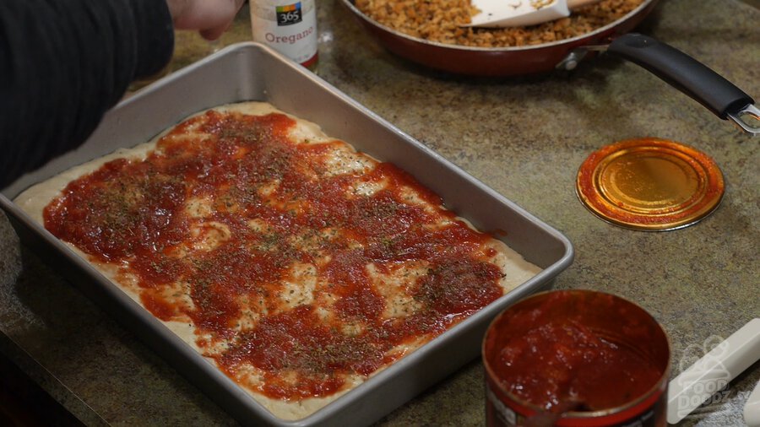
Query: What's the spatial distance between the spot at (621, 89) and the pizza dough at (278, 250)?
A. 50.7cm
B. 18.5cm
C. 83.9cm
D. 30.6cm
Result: D. 30.6cm
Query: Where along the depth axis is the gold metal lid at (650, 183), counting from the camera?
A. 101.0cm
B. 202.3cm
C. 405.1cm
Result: A. 101.0cm
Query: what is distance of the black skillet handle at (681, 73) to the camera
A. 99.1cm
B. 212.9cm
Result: A. 99.1cm
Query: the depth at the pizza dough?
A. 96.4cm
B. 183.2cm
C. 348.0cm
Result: A. 96.4cm
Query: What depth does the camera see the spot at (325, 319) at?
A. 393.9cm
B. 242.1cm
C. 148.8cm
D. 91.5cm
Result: D. 91.5cm
